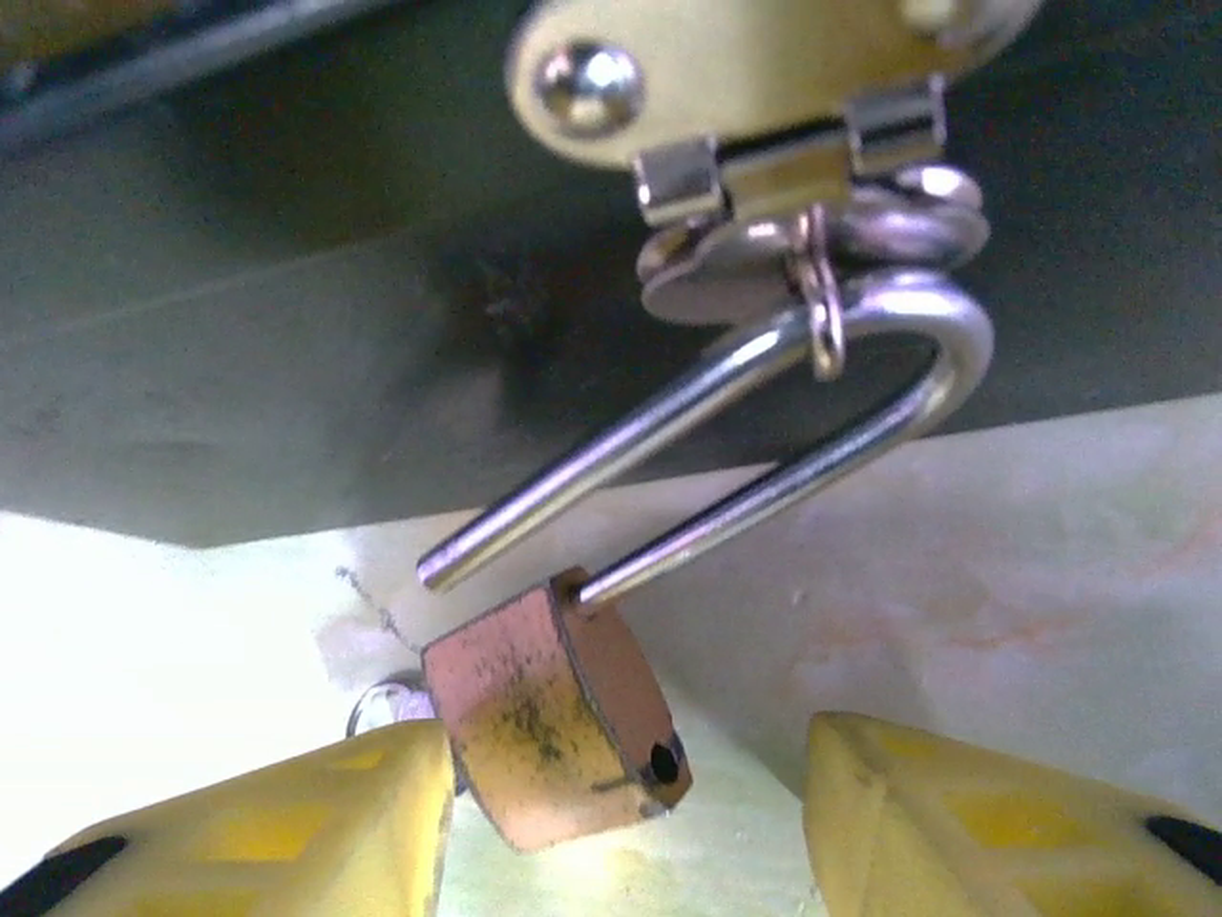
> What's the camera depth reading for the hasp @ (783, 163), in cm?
4.1 centimetres
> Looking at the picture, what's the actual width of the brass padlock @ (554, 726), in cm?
2.5 centimetres
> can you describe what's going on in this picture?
a worn padlock with its shackle open is hanging from a metal latch on a dark case. two yellow gripper fingers are at the bottom, on either side of the lock's body. a pale, mottled surface is underneath.
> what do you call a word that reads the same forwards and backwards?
it's called a palindrome.
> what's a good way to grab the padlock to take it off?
grip the body and unhook the shackle
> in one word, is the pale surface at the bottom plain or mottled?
mottled
